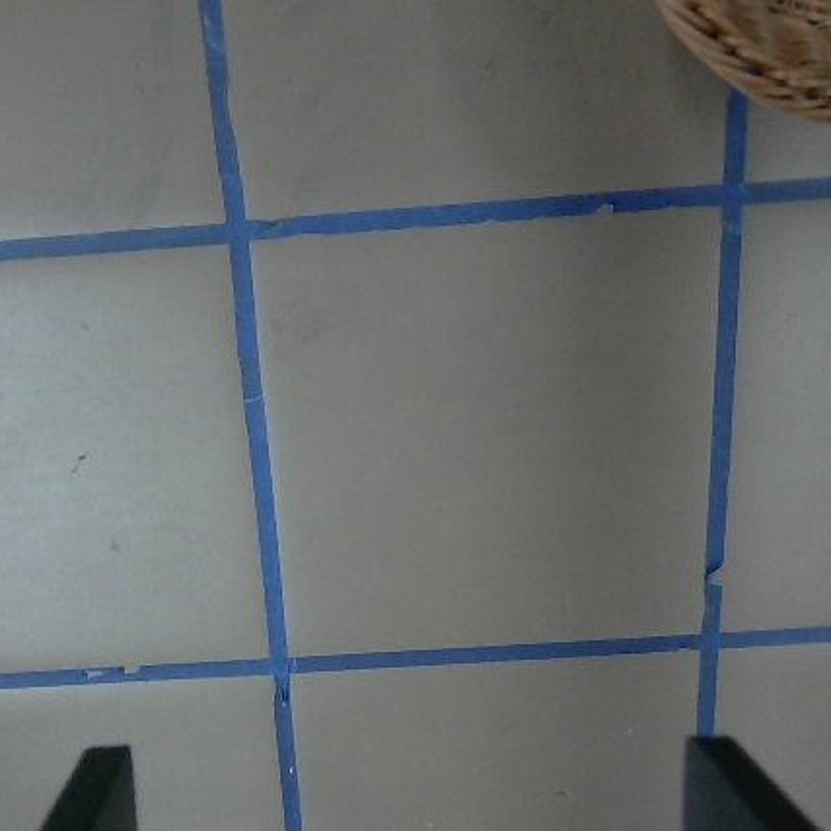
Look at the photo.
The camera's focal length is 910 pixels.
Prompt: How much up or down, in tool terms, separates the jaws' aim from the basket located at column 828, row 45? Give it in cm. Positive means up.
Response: +19.5

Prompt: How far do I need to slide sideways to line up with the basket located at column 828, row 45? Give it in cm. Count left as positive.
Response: -19.2

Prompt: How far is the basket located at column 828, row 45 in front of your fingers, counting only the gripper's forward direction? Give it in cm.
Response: 23.9

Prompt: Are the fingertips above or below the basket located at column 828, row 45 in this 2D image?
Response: below

